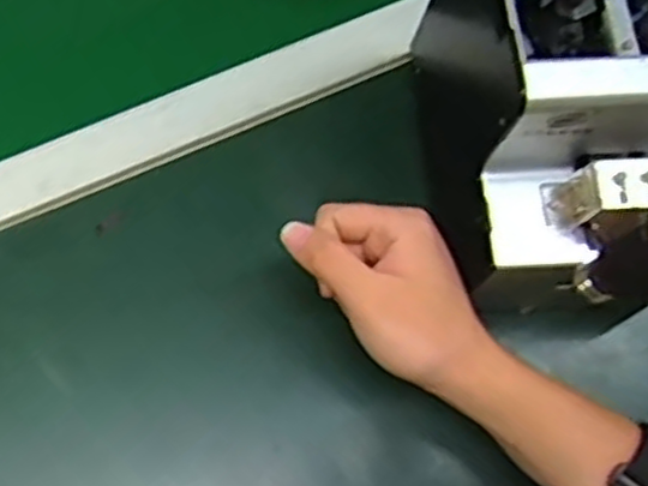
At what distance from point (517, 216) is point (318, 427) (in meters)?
0.16

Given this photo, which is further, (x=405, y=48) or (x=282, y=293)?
(x=405, y=48)

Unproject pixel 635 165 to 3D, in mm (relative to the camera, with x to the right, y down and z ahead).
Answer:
(153, -38, 452)

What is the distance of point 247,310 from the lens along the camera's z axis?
0.49m

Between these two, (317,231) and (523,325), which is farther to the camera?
(523,325)

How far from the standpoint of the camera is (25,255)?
48.4 centimetres

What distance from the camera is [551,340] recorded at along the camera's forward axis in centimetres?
54.4

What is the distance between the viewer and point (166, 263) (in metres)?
0.49

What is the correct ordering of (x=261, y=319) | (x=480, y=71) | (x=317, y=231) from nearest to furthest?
(x=317, y=231) → (x=261, y=319) → (x=480, y=71)

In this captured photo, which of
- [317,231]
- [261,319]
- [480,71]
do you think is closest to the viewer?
[317,231]

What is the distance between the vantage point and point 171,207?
505mm

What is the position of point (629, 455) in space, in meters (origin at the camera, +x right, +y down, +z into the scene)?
(0.150, 0.107, 0.438)

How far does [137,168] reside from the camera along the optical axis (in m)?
0.51

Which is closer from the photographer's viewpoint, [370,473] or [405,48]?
[370,473]

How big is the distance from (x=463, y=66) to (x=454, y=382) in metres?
0.22

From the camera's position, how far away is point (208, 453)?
46.1cm

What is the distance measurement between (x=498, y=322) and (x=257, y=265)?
160mm

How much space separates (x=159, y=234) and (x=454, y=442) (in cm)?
21.1

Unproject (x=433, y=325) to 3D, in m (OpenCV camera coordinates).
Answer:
(0.055, 0.043, 0.437)

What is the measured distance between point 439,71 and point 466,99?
0.083ft

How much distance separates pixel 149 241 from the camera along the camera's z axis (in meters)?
0.50

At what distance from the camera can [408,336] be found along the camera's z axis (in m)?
0.43

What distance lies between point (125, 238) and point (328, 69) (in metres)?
0.18
